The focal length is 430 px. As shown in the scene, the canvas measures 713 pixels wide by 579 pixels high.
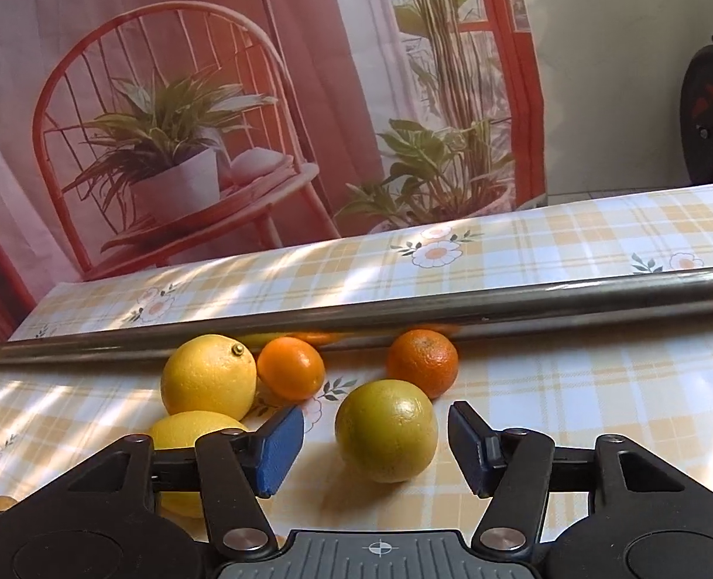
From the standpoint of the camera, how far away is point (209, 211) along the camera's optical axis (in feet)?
2.130

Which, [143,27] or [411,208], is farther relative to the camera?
[411,208]

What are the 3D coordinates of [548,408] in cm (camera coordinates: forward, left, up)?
(19.4, -9.4, -5.8)

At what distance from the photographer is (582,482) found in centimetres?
7.9

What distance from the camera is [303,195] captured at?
71.1cm

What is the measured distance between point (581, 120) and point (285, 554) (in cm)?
131.5

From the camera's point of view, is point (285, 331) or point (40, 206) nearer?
point (285, 331)

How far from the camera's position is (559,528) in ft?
0.467

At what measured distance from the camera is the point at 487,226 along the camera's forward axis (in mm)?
346

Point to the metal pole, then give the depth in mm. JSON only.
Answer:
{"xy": [337, 318], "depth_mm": 256}

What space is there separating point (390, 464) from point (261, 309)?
0.209m

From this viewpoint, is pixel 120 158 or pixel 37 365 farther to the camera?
pixel 120 158

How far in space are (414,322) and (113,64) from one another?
564 millimetres

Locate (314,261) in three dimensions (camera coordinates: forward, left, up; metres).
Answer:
(0.377, 0.036, 0.024)

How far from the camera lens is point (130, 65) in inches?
19.71

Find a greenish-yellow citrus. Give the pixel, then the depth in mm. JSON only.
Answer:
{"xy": [385, 430], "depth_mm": 152}

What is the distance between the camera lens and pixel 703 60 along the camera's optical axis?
700mm

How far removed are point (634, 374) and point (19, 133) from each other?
29.54 inches

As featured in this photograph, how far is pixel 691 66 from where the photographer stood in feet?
2.512
